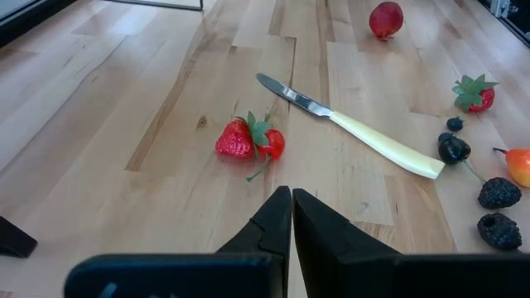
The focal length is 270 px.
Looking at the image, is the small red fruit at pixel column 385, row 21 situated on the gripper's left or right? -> right
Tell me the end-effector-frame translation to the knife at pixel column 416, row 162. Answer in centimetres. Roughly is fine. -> right 12 centimetres, down 3 centimetres, forward 12 centimetres
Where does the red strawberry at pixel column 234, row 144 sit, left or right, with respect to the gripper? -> left
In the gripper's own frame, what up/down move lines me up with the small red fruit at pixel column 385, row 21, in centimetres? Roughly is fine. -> up 10 centimetres
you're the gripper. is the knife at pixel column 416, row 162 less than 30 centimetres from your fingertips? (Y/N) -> Y
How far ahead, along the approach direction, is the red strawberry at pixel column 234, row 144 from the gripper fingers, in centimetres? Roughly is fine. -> 11 centimetres
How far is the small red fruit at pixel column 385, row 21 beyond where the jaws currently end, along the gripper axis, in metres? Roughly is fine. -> 0.33 metres
